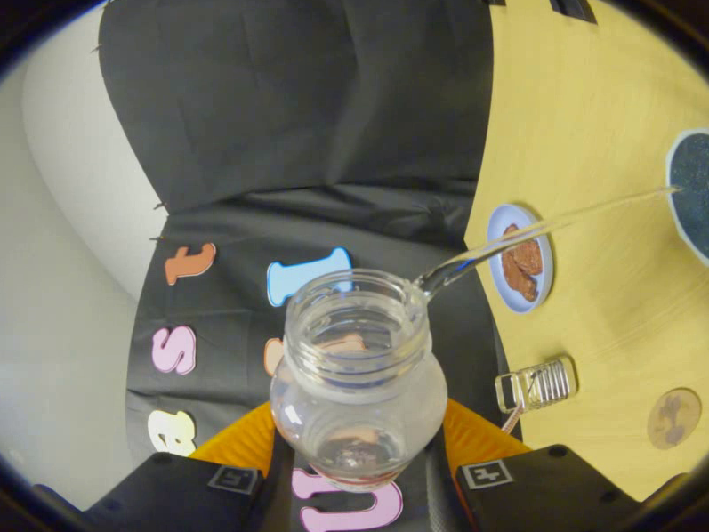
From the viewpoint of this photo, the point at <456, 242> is 819 millimeters away.
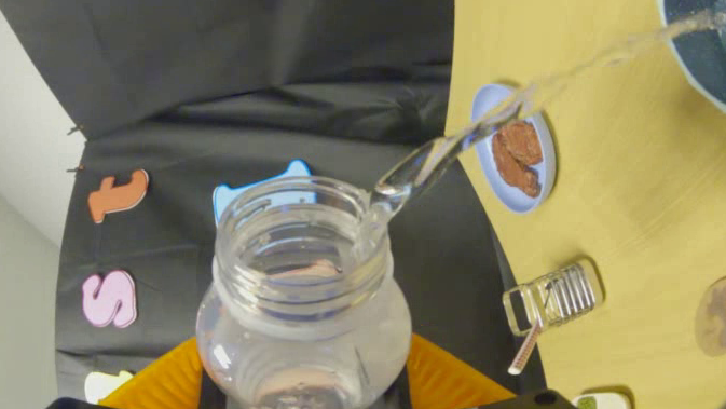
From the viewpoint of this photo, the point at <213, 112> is 1064 millimeters away.
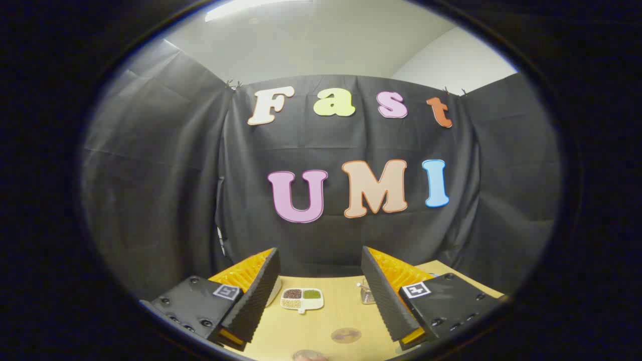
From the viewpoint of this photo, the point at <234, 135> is 746 millimeters away.
